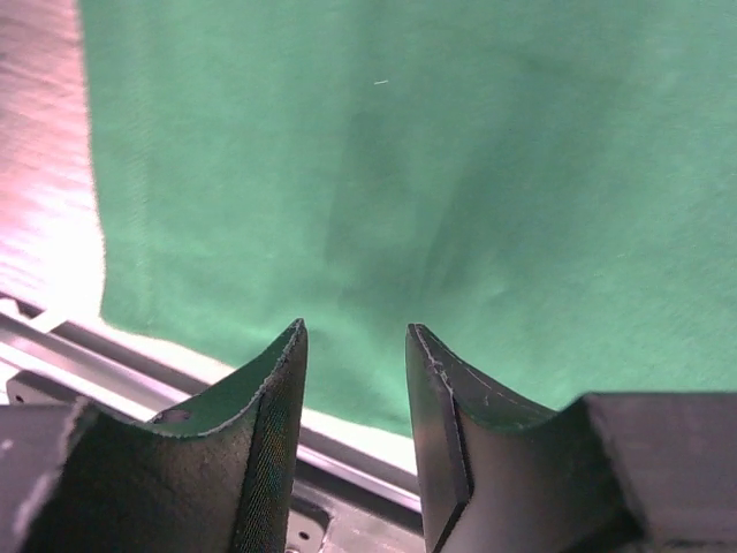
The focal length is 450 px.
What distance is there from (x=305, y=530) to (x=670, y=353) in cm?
19.2

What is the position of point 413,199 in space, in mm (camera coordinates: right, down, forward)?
(14, -25, 145)

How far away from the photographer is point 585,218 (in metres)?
0.13

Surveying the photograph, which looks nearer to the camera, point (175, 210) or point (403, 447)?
point (175, 210)

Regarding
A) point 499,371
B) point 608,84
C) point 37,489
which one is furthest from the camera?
point 499,371

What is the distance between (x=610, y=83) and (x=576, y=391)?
0.326ft

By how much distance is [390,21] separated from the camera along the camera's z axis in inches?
4.92

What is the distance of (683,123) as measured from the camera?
115 millimetres

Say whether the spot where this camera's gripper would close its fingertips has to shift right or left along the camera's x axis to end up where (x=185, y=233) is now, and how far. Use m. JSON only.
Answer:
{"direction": "left", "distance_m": 0.069}

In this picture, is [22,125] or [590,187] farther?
[22,125]

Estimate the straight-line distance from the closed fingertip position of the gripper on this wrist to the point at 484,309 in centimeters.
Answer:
4.3

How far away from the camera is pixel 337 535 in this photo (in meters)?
0.24

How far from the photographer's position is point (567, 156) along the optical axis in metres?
0.13

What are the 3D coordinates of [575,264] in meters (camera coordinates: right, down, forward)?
(0.064, -0.005, 0.139)

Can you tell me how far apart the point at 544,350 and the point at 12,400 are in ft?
0.96

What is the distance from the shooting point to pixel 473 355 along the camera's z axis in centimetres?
16.3

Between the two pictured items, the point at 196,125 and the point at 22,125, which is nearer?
the point at 196,125

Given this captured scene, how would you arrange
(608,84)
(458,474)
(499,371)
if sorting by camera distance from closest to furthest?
(458,474)
(608,84)
(499,371)

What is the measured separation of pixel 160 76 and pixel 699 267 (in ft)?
0.59

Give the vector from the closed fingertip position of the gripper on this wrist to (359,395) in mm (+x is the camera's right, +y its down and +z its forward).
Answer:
(-1, 30, 36)

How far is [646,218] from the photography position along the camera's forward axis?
0.418 feet

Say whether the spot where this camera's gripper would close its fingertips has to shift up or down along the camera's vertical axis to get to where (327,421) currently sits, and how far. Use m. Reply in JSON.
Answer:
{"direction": "down", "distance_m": 0.046}

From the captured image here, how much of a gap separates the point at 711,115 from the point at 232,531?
141mm

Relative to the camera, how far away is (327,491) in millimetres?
227

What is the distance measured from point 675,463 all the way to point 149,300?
0.20 meters

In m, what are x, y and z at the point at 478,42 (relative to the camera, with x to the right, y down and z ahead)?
(0.029, -0.064, 0.121)

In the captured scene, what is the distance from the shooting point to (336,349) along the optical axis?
0.588 ft
